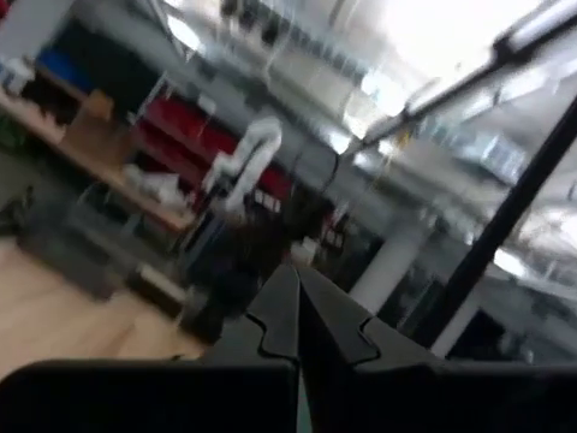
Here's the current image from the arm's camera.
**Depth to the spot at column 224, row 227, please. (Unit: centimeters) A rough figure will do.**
about 254 centimeters

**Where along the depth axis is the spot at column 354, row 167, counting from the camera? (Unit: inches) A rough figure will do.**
about 194 inches

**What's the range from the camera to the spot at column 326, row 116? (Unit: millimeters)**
about 4711 millimeters

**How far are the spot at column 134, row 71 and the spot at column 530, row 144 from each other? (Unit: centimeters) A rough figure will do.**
about 437 centimeters

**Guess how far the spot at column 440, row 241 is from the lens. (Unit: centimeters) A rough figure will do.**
about 503 centimeters

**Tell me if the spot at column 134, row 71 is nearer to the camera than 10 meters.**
yes

